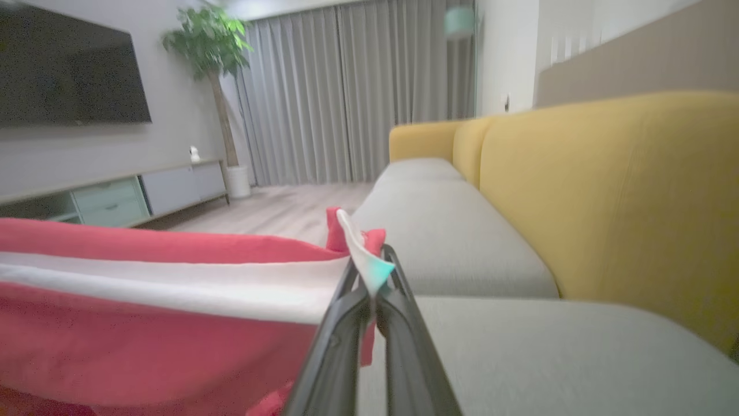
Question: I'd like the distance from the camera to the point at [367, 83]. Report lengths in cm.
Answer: The point at [367, 83] lies at roughly 354.6 centimeters from the camera.

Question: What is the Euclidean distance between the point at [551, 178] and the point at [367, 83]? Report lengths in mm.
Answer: The Euclidean distance from the point at [551, 178] to the point at [367, 83] measures 3376 millimeters.

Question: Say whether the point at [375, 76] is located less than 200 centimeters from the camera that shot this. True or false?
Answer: False

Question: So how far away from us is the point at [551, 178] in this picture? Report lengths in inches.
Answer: The camera sees the point at [551, 178] at a depth of 26.8 inches.

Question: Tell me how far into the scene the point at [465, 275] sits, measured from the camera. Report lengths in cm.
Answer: The estimated depth of the point at [465, 275] from the camera is 61.2 centimeters.

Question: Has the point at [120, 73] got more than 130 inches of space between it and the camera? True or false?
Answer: False

